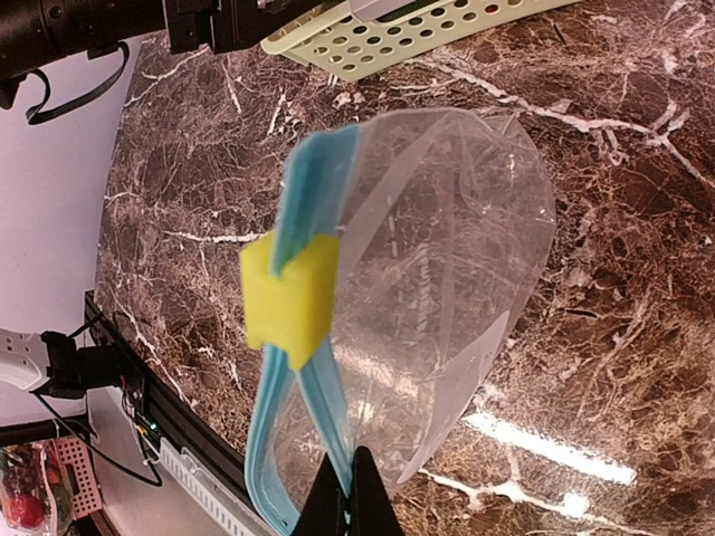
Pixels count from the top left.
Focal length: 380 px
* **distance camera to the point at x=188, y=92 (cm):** 40.2
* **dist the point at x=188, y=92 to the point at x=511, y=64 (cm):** 36.9
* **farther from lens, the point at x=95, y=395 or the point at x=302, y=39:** point at x=95, y=395
